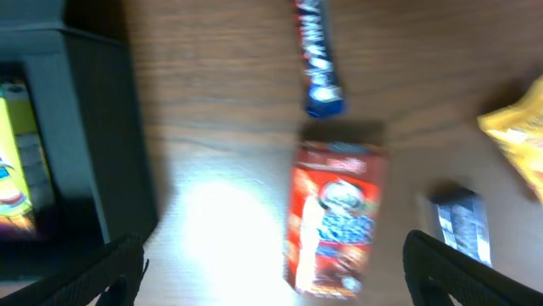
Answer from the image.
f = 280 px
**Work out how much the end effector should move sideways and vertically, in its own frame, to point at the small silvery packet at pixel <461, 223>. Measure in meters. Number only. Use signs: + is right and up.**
(0.182, -0.097)

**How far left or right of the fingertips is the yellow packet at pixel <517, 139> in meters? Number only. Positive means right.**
0.217

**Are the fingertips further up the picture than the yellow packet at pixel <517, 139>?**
no

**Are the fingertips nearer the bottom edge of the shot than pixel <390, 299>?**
no

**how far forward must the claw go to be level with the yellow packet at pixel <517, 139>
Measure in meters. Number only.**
0.152

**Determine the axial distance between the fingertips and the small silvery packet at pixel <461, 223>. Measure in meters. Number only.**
0.136

